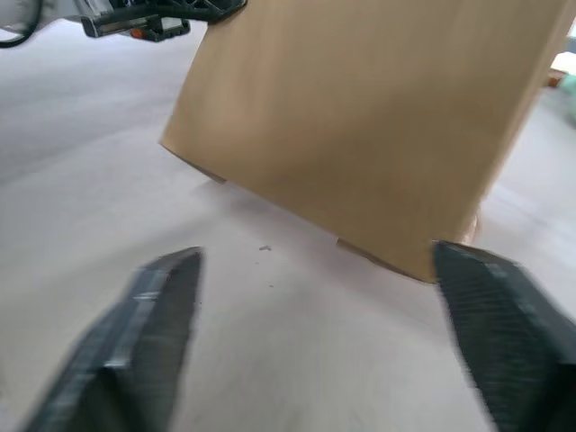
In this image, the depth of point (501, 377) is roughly 69 mm.
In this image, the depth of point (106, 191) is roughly 262 mm.
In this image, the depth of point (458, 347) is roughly 86 mm.
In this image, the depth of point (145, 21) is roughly 251 mm.
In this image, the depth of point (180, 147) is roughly 248 mm.
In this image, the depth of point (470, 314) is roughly 81 mm.
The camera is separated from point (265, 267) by 221 mm.
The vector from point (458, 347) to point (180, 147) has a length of 214 mm.
